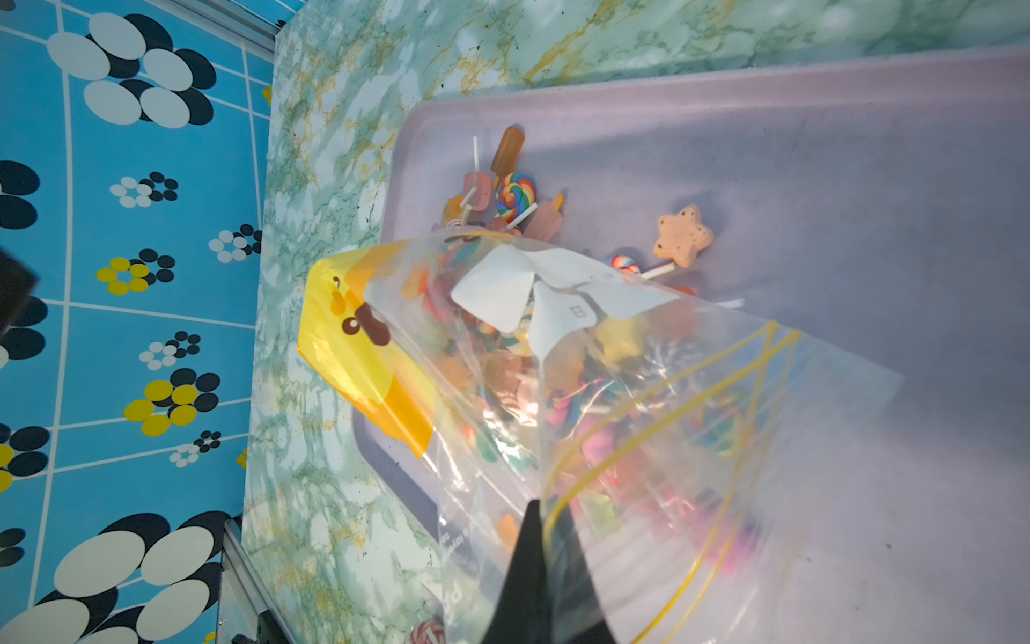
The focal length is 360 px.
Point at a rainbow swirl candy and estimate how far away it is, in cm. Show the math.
Position in the image: (516, 191)
Edges: (497, 207), (532, 180)
Apparent size = √((532 − 497)² + (207 − 180)²) = 44 px
Actual size ≈ 2.6 cm
Depth = focal length × actual size ÷ apparent size = 360 × 2.6 ÷ 44 = 21.3 cm
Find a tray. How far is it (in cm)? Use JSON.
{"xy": [853, 173], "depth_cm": 12.7}
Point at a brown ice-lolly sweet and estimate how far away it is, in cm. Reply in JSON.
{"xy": [506, 157], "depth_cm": 22.4}
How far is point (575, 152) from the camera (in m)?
0.197
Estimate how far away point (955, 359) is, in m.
0.111
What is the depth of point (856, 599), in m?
0.122
